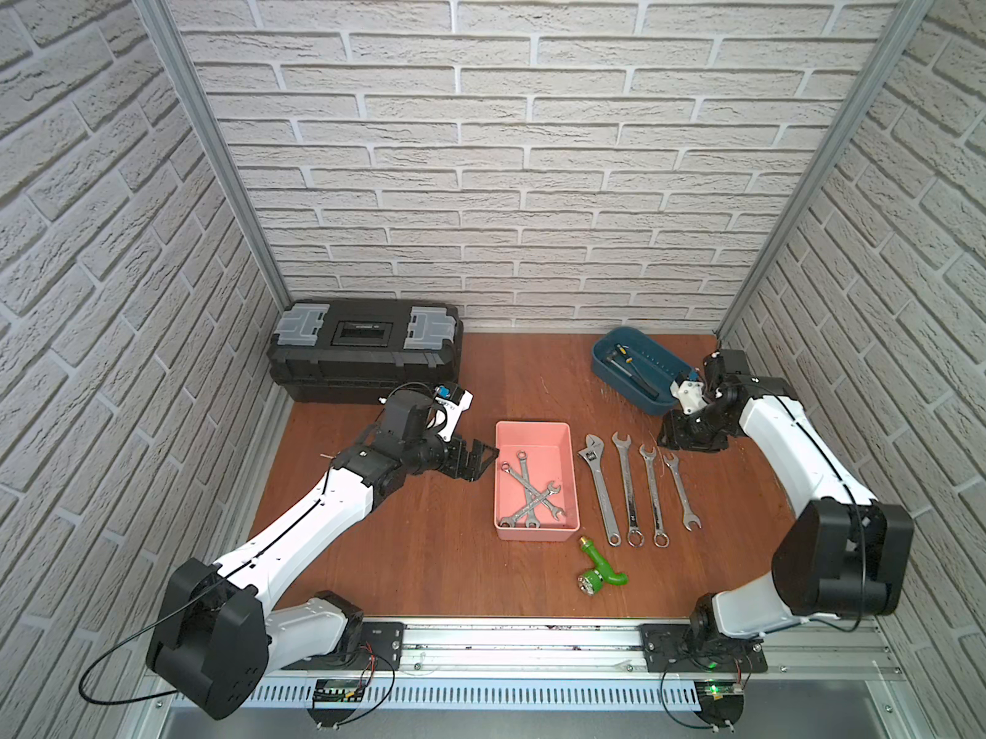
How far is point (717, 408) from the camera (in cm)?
66.8
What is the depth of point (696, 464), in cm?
98.4
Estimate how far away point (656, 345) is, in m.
1.120
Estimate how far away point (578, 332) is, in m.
1.232
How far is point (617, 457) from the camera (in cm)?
98.7
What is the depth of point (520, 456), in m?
0.984
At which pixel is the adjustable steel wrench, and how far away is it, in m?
(591, 454), 0.983 m
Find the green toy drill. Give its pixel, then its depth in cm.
(591, 581), 79.4 cm
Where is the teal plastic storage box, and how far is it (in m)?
(628, 361), 1.155 m
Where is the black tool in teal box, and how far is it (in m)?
(619, 355), 1.170 m
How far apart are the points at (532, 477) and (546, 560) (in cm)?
17.1
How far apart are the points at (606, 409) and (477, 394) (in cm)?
31.3
